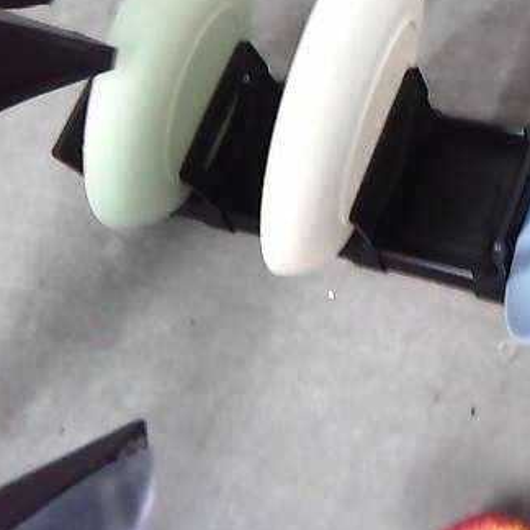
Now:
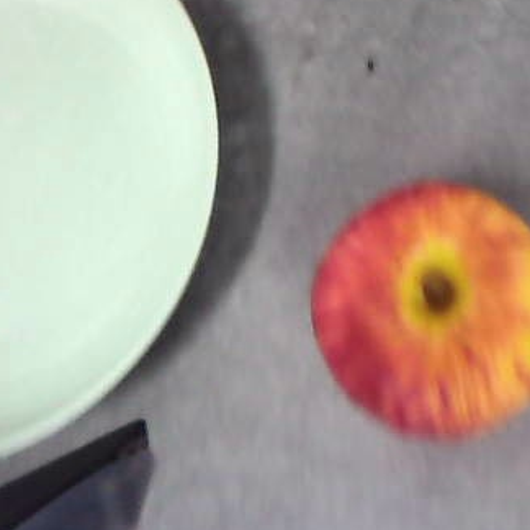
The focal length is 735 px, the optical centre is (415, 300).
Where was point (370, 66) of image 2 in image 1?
[472, 412]
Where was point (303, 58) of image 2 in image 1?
[433, 402]
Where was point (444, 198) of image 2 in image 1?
out of view
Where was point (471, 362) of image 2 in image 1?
out of view
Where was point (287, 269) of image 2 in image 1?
out of view
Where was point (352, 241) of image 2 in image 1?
out of view
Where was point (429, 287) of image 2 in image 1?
out of view
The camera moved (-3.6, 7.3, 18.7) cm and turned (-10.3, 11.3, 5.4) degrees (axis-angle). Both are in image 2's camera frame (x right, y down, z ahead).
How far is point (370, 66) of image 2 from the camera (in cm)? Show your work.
In image 1: (472, 412)
Lens distortion: small
Without the rotation = (472, 412) rotated by (10.3, -11.3, -5.4) degrees = (331, 280)
Shift in y = 280 - 66 = 214 px
Pixels from centre = 280 - 300 = -20 px
Depth = (focal length * move down - pixels from centre * move ahead) / shift = (735 * 7.3 - (-20) * 18.7) / 214 = (5365.5 - (-374)) / 214 = 5739.5 / 214 = 26.8 cm
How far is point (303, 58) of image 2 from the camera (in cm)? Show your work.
In image 1: (433, 402)
Lens distortion: small
Without the rotation = (433, 402) rotated by (10.3, -11.3, -5.4) degrees = (290, 274)
Shift in y = 274 - 58 = 216 px
Pixels from centre = 274 - 300 = -26 px
Depth = (focal length * move down - pixels from centre * move ahead) / shift = (735 * 7.3 - (-26) * 18.7) / 216 = (5365.5 - (-486.2)) / 216 = 5851.7 / 216 = 27.1 cm
